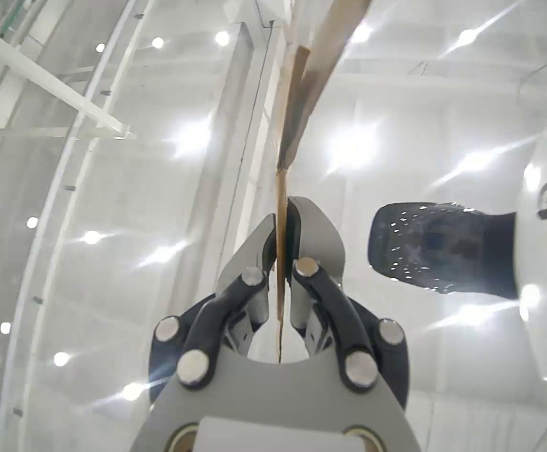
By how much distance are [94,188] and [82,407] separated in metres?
3.51

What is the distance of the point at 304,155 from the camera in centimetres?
415.7

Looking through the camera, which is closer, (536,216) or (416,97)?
(536,216)

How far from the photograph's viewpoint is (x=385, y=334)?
6.9 centimetres

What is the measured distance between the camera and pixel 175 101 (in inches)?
164.27

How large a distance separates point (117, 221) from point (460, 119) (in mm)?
5784

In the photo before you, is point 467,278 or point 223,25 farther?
point 223,25

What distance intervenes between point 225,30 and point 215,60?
2.163 feet

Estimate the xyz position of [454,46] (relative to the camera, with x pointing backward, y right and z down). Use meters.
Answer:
(-3.069, 2.702, -2.659)

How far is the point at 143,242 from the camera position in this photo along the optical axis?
13.434 ft

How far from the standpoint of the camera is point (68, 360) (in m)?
3.29

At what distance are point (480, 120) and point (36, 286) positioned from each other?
7.49m

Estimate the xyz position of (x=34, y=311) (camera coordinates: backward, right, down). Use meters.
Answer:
(-3.606, -3.973, 1.440)

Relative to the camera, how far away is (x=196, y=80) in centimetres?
419.9

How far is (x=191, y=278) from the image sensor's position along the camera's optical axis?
4.40 metres

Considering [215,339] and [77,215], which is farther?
[77,215]

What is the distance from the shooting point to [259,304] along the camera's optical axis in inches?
3.40
